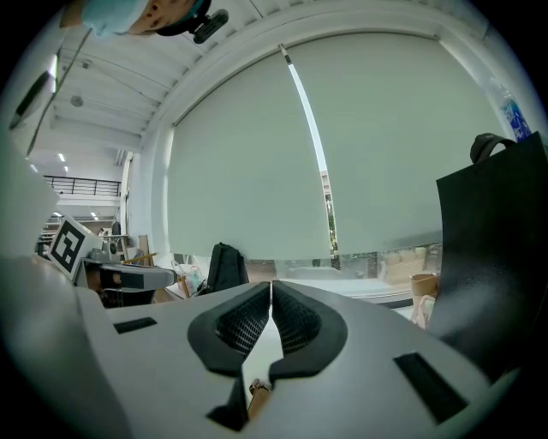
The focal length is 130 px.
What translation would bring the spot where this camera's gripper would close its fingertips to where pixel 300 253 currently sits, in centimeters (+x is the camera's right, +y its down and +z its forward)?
(14.9, 15.7, 58.7)

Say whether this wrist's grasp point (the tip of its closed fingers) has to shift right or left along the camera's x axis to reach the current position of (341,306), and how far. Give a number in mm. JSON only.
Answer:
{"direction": "right", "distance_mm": 43}

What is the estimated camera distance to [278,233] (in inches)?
29.00

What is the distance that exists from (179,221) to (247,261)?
0.911m

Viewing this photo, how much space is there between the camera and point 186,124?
4.005 feet

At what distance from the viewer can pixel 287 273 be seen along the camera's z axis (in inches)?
43.78

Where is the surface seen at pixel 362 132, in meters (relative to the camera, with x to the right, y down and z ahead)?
(0.452, -0.427, 0.517)

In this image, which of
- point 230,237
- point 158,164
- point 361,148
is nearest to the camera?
point 361,148

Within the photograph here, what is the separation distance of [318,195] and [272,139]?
17.86 inches

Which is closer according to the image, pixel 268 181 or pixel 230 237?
pixel 268 181

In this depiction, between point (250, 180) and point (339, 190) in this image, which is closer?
point (339, 190)

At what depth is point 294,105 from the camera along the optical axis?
674mm

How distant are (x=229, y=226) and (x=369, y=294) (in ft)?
3.443

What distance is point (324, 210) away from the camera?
2.088ft

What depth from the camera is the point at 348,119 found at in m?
0.543

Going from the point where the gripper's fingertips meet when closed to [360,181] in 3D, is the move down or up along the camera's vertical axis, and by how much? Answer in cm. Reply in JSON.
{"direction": "up", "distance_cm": 21.6}

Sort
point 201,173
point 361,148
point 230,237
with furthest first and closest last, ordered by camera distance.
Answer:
point 201,173 → point 230,237 → point 361,148

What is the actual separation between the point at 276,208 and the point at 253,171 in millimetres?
288

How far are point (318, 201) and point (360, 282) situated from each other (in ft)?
2.457

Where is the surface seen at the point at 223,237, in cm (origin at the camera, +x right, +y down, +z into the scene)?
(-37.0, 16.3, 89.7)

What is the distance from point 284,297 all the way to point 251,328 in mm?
33

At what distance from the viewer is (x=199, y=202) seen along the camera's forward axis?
3.345 feet

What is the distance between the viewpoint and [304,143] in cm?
66.1

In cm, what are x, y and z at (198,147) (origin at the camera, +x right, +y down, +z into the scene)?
(-74.2, -65.8, 106.1)

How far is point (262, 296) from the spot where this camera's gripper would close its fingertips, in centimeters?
2.0

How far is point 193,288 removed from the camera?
92.3 cm

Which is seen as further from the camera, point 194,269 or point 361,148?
point 194,269
